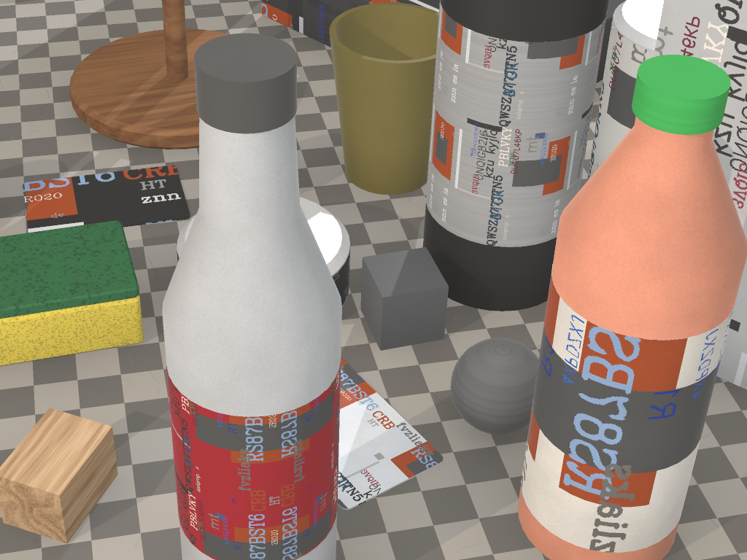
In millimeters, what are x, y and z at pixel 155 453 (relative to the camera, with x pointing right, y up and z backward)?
(-95, -76, -582)

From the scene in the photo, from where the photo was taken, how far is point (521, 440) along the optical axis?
0.596 metres

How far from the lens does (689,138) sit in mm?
433

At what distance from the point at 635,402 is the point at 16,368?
0.299m

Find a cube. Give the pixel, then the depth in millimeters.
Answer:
(403,298), 626 millimeters

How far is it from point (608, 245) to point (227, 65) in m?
0.147

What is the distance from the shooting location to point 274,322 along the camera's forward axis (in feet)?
1.377

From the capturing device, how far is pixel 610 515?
1.685 feet

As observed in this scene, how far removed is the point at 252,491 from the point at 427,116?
0.314m

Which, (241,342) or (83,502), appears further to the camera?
(83,502)

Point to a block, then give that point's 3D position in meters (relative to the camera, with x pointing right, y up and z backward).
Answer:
(57, 475), at (-0.126, -0.078, -0.531)

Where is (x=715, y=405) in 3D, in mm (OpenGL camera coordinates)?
(159, -58, -618)

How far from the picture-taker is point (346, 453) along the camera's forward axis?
0.585m

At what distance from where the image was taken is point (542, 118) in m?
0.601

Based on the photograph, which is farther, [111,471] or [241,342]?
[111,471]

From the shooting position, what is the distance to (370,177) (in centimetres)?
74.2

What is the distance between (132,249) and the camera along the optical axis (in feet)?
2.293

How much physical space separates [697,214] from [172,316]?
17.6 centimetres

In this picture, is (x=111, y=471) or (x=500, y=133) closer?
(x=111, y=471)
